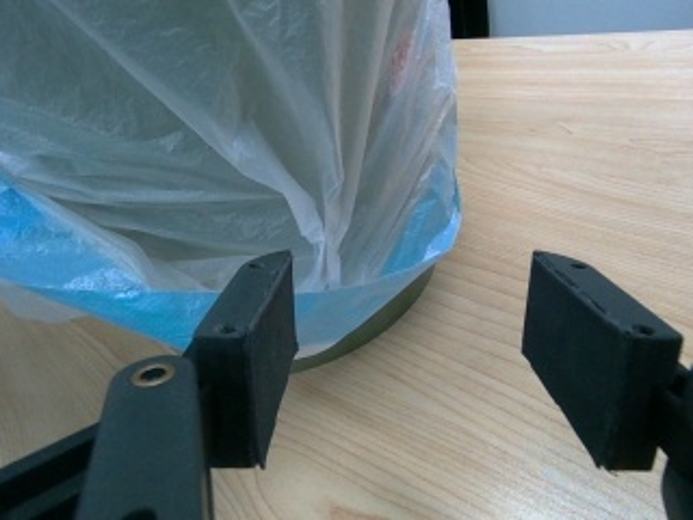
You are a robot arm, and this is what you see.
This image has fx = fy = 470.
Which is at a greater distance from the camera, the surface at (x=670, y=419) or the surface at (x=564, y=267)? surface at (x=564, y=267)
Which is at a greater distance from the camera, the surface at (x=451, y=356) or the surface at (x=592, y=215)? surface at (x=592, y=215)
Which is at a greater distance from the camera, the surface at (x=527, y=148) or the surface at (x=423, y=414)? surface at (x=527, y=148)
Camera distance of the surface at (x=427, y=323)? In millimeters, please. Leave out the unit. 217
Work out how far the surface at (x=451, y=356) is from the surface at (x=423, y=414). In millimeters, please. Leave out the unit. 30
